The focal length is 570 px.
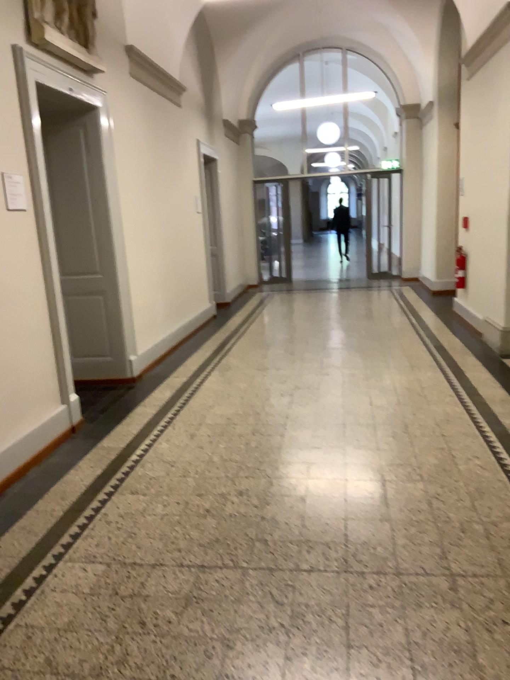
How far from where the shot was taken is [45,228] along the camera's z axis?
371 cm

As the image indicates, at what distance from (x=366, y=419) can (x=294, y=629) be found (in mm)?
2048

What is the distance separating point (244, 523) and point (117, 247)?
119 inches

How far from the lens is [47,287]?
371 cm

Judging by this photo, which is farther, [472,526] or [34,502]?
[34,502]

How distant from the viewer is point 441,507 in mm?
2701

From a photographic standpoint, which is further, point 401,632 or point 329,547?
point 329,547

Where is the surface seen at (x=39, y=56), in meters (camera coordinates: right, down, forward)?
(-1.41, -1.85, 3.72)

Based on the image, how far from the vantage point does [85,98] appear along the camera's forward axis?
4.27 meters

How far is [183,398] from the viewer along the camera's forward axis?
4566mm

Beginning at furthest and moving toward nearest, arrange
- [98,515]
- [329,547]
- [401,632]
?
[98,515]
[329,547]
[401,632]

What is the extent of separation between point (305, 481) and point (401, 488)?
1.63ft

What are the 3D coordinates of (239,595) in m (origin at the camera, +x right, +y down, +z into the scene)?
(-0.06, 0.98, 2.17)

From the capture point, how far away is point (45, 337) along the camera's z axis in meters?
3.67

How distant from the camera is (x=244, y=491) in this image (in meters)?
2.98

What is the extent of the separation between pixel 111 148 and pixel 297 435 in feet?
9.44

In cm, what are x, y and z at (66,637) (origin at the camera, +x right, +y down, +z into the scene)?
(-67, 105, 200)

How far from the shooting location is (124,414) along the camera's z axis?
4281 mm

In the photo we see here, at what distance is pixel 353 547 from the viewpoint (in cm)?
243

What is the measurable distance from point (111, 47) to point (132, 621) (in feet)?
14.3

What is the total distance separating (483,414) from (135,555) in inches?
99.8

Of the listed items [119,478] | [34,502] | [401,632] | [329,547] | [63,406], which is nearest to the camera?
[401,632]

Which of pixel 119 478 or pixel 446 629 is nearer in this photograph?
pixel 446 629
